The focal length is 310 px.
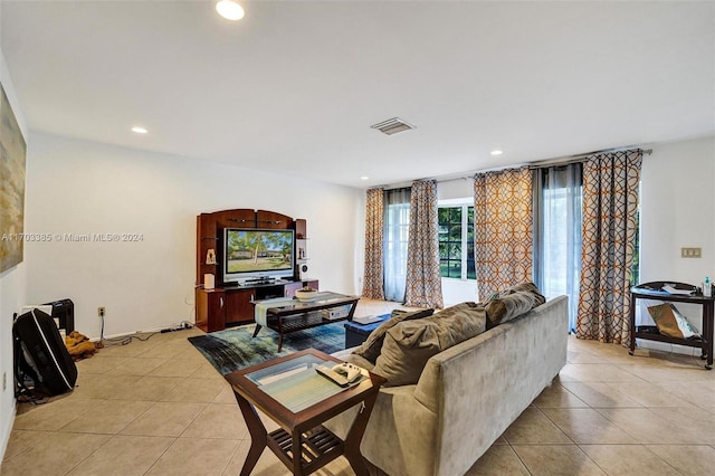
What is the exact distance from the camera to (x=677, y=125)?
295cm

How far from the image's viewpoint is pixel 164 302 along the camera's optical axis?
4125mm

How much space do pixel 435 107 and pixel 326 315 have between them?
2515 millimetres

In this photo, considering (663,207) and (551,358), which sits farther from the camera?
(663,207)

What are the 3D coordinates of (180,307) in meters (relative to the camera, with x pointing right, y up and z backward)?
(-2.45, -0.96, -4.25)

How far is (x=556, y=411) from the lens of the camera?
7.36ft

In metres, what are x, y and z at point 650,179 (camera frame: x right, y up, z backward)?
(3.39, 0.68, -3.55)

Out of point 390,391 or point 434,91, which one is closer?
point 390,391

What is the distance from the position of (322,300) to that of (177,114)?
8.11 ft

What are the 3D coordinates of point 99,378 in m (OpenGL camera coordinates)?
(-2.26, -1.23, -2.70)

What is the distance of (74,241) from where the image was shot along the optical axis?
138 inches

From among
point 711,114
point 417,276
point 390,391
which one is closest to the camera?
point 390,391

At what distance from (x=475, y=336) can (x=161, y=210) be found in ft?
13.7

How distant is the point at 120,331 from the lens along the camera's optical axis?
12.5ft

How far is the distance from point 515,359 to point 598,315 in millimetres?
2739

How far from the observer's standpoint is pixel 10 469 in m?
1.66

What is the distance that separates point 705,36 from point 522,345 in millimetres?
2009

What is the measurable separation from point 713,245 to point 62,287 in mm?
7022

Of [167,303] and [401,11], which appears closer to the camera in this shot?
[401,11]

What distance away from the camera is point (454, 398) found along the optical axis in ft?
4.55

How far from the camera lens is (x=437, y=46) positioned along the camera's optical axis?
1.78 m

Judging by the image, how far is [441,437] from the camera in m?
1.34

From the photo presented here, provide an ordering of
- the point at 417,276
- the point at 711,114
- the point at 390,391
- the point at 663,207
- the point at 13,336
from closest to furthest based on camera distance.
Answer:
the point at 390,391 → the point at 13,336 → the point at 711,114 → the point at 663,207 → the point at 417,276
